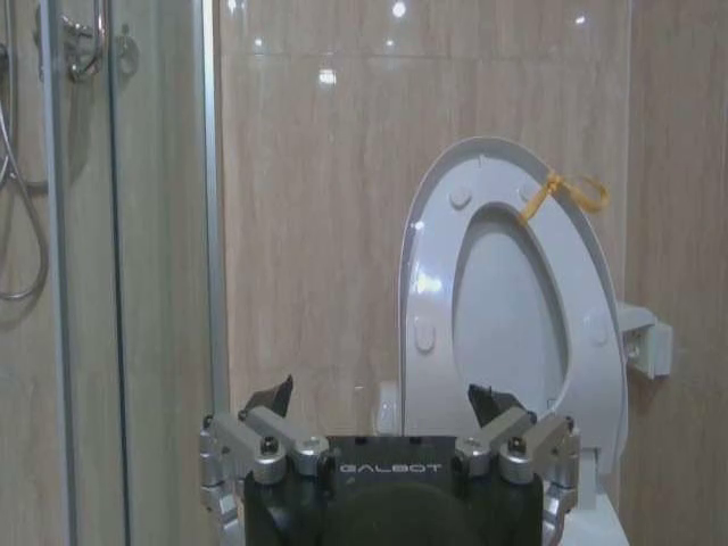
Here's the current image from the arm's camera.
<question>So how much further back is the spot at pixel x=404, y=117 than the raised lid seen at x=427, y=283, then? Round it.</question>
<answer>31 cm</answer>
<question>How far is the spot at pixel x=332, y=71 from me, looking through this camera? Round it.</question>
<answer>94 cm</answer>
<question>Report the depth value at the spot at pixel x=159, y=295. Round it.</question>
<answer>72 cm</answer>
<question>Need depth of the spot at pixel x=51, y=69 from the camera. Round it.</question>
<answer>47 cm</answer>
